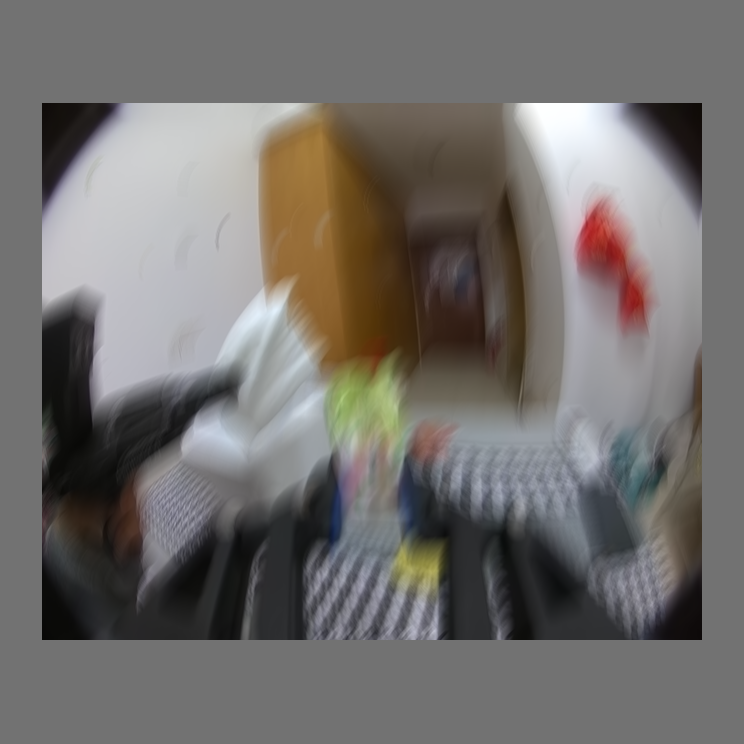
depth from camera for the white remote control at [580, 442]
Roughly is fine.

0.36 metres

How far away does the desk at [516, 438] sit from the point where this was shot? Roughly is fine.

0.46 metres

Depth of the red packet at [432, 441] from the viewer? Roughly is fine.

0.47 metres

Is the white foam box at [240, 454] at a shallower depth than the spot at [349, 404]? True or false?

false

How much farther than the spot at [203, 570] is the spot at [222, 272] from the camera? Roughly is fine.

1.18 metres

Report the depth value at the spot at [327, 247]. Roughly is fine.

1.39 metres

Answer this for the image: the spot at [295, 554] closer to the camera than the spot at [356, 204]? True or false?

true

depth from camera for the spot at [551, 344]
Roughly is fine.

1.26 metres

